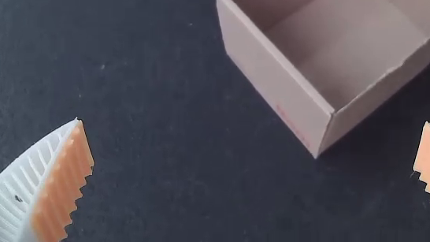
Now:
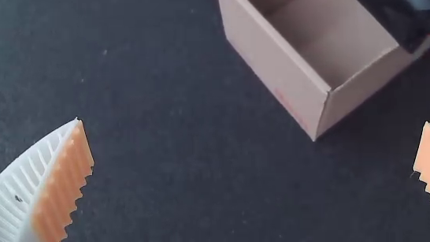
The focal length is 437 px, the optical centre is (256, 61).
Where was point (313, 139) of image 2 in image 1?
[315, 157]
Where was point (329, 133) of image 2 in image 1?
[332, 149]
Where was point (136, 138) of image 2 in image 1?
[135, 155]
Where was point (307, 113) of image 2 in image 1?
[309, 132]
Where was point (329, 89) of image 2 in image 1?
[333, 111]
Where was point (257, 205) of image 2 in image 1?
[258, 223]
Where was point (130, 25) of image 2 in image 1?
[127, 39]
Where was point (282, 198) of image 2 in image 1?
[283, 216]
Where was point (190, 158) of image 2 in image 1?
[190, 176]
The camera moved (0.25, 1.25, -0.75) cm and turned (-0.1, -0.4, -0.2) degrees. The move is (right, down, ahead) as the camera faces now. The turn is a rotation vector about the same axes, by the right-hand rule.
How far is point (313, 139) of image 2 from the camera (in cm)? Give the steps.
Match in image 1: (315, 157)
Lens distortion: small
With the camera's turn undone = (315, 157) rotated by (0.1, 0.4, 0.2) degrees = (318, 157)
Disparity in y = 157 - 139 = 18 px
Pixels from centre = 157 - 61 = 96 px
Depth = (focal length · move down - pixels from centre · move ahead) / disparity = (437 · 1.25 - 96 · (-0.75)) / 18 = (546.25 - (-72)) / 18 = 618.25 / 18 = 34.3 cm
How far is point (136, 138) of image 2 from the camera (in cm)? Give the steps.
Match in image 1: (135, 155)
Lens distortion: too large to triangulate
Depth ≈ 35.3 cm
